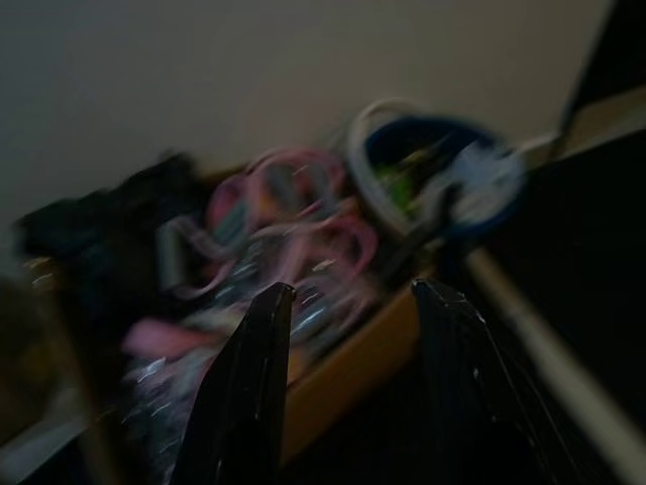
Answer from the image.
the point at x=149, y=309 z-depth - 60.6 centimeters
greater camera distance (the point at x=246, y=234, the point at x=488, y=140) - the point at x=488, y=140
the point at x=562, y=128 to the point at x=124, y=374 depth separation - 43.8 centimeters
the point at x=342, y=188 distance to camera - 70.3 centimeters
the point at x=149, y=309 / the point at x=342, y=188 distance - 36.0 centimeters
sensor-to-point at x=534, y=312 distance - 87.9 centimeters
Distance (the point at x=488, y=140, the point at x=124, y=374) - 75.8 centimeters
